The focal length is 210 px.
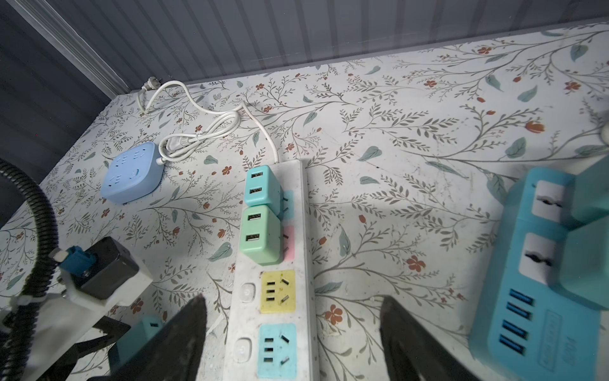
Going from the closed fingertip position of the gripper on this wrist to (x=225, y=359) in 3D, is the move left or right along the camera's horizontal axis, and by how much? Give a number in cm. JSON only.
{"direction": "left", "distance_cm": 5.6}

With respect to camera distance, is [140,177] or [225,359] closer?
[225,359]

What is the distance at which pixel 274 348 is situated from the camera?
17.6cm

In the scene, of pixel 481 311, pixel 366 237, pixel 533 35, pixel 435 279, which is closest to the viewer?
pixel 481 311

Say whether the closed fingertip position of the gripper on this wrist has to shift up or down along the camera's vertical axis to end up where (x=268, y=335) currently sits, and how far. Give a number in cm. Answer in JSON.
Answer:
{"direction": "down", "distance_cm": 6.9}

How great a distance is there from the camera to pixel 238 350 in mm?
181

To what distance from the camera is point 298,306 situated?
18.6cm

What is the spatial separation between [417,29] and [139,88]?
755 millimetres

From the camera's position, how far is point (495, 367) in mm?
146

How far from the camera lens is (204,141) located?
0.398m

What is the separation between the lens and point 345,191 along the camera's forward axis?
264mm

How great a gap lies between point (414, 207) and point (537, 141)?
14.7cm

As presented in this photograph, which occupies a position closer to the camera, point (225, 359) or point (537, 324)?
point (537, 324)

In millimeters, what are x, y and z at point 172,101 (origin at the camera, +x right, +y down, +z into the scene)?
(-290, -189, 514)

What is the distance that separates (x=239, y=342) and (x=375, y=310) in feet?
0.404

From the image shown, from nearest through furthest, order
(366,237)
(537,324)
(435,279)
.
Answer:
(537,324)
(435,279)
(366,237)

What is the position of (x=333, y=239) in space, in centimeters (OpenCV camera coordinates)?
(4.5, 5.6, 23.8)

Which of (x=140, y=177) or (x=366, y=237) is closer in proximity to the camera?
(x=366, y=237)

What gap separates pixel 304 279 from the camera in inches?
7.72

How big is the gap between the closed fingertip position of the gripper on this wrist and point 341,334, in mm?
132

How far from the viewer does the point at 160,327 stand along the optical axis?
0.239m

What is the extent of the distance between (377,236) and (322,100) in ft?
0.758

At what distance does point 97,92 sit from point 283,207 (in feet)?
2.421

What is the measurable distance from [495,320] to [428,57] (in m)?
0.345

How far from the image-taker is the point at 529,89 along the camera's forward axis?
26.2 cm

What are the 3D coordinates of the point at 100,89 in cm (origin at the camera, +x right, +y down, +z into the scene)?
(-57.0, -26.7, 63.1)

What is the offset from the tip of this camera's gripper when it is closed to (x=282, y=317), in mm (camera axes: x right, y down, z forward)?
(-8, 57, 91)
